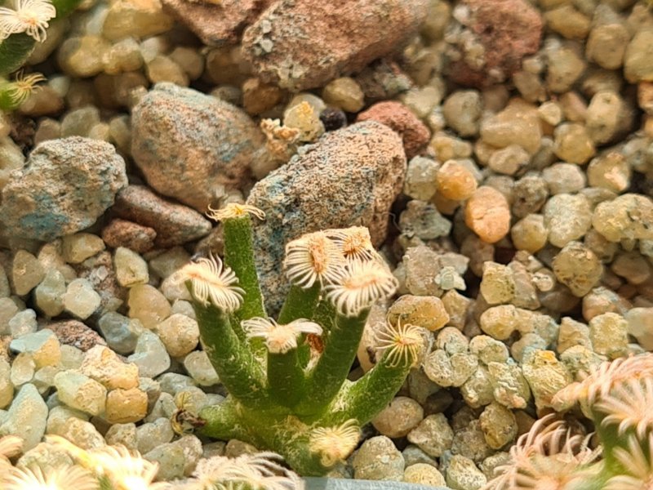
What depth does the camera see the speckled granite rock located at (322, 181) at?

134 mm

What depth does the camera see the surface at (22, 291) at?

137 mm

What depth does the camera see the pale green pebble located at (544, 376) at?

128 mm

What depth does the camera see the cactus located at (291, 346) at?

110 mm

What depth does the camera see the dried flower remnant located at (279, 332) at?

110 mm

What depth does the camera see the reddish brown stone located at (161, 216) at?

142 mm

